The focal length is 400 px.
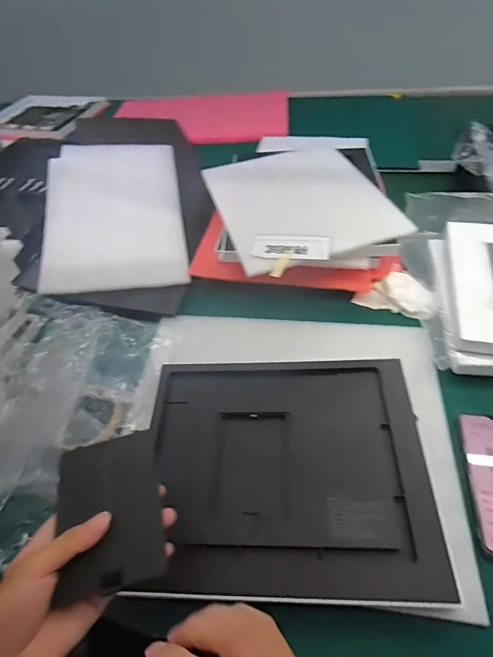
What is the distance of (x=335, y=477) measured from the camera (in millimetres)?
404

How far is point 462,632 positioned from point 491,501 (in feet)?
0.397

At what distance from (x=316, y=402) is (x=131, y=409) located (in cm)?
22.6

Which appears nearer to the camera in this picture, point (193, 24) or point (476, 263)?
point (476, 263)

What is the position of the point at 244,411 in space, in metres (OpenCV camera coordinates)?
(-0.003, 0.096, 0.468)

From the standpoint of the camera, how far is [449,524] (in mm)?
377

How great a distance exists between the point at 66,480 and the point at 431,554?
325 mm

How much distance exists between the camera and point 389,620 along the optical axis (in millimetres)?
341

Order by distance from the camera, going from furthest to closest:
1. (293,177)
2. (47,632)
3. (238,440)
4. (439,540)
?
(293,177) → (238,440) → (439,540) → (47,632)

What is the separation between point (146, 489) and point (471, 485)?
324 millimetres

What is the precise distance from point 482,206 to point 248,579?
1.932 feet

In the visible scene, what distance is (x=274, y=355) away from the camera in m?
0.528

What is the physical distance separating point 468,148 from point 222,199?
41.4cm

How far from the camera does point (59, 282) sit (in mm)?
608

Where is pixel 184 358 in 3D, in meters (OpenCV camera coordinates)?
(-0.086, 0.041, 0.555)

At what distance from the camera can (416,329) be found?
523mm

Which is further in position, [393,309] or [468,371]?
[393,309]

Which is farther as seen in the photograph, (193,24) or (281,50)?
(193,24)

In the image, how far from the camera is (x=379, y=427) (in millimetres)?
433

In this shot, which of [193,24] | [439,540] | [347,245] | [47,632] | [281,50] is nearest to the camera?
[47,632]

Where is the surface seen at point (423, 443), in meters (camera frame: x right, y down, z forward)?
(0.186, 0.121, 0.422)

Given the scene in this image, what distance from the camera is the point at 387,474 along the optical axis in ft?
1.316

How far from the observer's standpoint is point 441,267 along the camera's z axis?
23.24 inches
